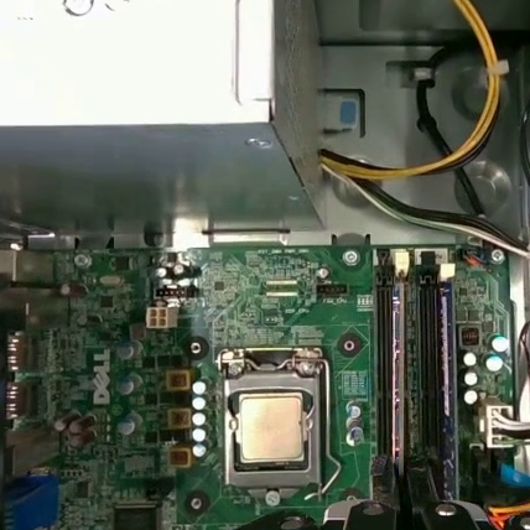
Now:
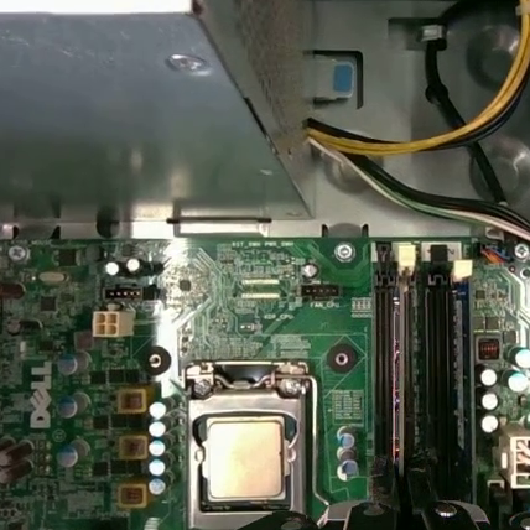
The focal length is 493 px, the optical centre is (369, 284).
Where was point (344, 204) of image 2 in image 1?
[350, 217]
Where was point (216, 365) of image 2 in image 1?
[245, 351]
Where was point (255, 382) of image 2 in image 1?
[278, 364]
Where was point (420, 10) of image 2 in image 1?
[412, 54]
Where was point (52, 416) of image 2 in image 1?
[111, 394]
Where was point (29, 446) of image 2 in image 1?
[92, 418]
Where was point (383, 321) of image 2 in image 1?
[383, 314]
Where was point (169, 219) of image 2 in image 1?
[204, 231]
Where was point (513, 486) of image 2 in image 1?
[489, 445]
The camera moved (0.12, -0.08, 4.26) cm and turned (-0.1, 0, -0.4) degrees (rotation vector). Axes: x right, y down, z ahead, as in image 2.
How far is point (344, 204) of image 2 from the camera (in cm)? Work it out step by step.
In image 1: (350, 217)
Lens distortion: small
Without the rotation = (350, 217) rotated by (0.1, 0, 0.4) degrees = (350, 216)
Parallax in y = 216 - 204 = 12 px
Pixels from centre = 216 - 284 = -68 px
Depth = (focal length × move down - pixels from centre × move ahead) / parallax = (493 × (-0.08) - (-68) × 4.26) / 12 = (-39.44 - (-289.68)) / 12 = 250.24 / 12 = 20.9 cm
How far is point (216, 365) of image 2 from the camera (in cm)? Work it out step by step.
In image 1: (245, 351)
Lens distortion: small
Without the rotation = (245, 351) rotated by (0.1, 0, 0.4) degrees = (245, 349)
Parallax in x = 245 - 216 = 29 px
Pixels from centre = 245 - 369 = -124 px
Depth = (focal length × move right - pixels from centre × move ahead) / parallax = (493 × 0.12 - (-124) × 4.26) / 29 = (59.16 - (-528.24)) / 29 = 587.4 / 29 = 20.3 cm
